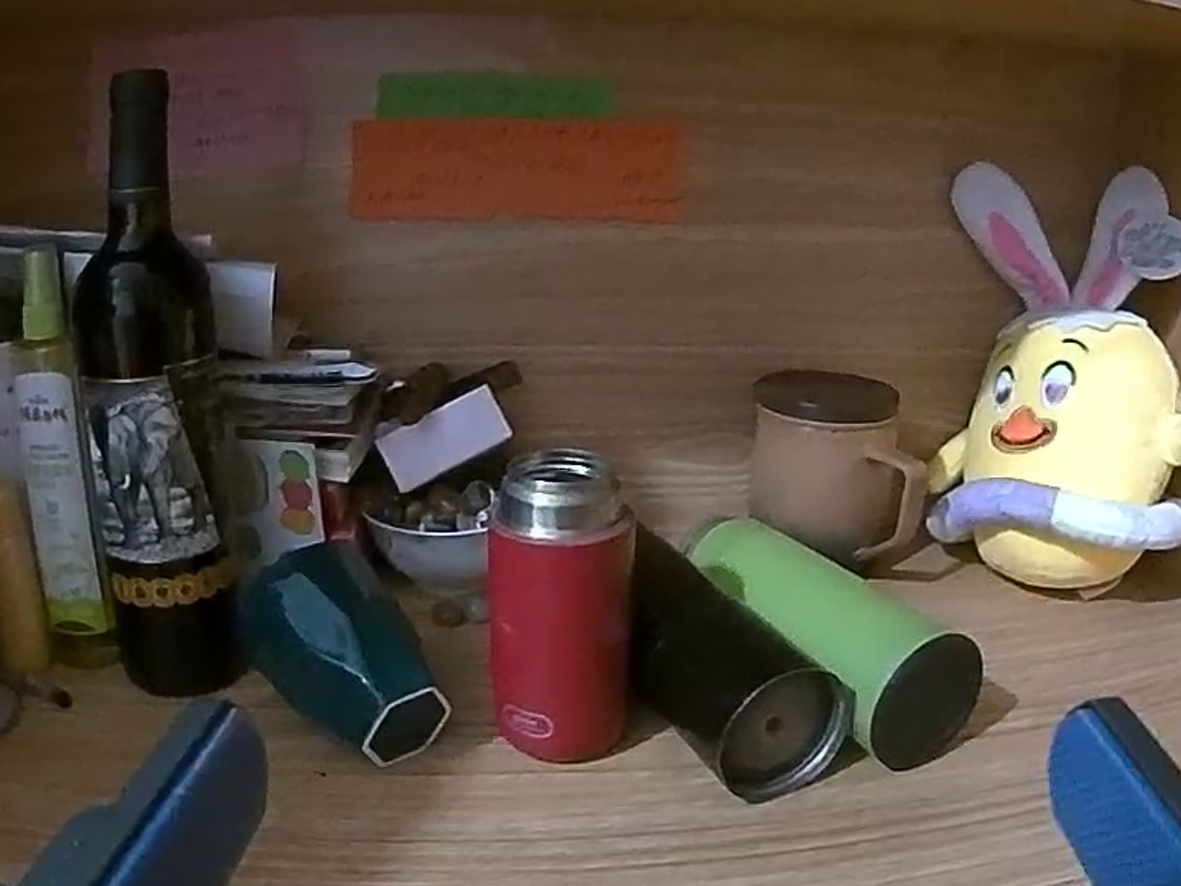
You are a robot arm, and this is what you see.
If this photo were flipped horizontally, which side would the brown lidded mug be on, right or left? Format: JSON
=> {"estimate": "left"}
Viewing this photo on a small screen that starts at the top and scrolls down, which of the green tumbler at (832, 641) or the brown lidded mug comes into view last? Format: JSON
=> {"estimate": "the green tumbler"}
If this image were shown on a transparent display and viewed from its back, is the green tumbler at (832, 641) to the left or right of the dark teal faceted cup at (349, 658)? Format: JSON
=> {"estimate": "left"}
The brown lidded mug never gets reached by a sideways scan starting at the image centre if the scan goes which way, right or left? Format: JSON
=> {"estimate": "left"}
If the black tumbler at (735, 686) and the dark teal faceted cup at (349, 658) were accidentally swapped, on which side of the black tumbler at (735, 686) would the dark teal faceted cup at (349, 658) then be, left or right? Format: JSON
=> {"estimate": "right"}
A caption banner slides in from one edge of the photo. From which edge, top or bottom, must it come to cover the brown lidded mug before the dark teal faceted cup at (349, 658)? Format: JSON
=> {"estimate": "top"}
